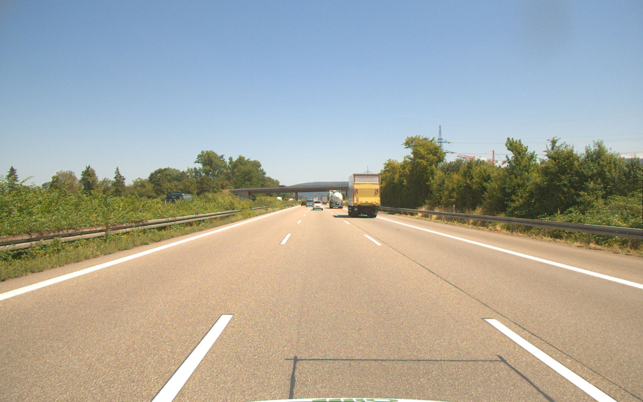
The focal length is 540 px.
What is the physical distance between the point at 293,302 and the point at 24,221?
7.51 metres

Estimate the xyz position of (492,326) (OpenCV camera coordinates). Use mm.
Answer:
(2041, 1511, 6641)

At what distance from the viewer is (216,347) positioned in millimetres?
5718

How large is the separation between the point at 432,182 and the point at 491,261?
50.1 m

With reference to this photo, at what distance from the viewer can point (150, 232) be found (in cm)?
1966

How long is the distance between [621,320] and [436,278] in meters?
4.06

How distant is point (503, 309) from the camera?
7731mm

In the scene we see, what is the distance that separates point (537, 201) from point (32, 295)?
29796 millimetres

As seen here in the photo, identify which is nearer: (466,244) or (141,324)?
(141,324)

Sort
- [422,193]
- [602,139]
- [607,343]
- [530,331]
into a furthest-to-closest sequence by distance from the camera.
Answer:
[422,193] → [602,139] → [530,331] → [607,343]

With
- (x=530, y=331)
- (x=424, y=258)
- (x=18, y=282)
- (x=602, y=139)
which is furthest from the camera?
(x=602, y=139)

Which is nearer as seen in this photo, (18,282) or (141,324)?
(141,324)

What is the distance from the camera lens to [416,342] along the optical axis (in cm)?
589

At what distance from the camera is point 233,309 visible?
7509 millimetres

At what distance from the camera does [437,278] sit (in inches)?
429

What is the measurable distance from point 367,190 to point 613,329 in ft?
142

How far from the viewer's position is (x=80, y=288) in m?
9.22

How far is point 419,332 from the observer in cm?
640

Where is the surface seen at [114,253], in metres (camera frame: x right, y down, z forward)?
(-5.94, 1.48, 15.14)

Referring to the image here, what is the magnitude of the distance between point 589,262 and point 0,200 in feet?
47.4

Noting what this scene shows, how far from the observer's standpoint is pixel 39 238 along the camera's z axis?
40.1 ft

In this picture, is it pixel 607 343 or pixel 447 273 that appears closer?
pixel 607 343

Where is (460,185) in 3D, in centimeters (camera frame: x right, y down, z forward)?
(1198, -107, 4853)
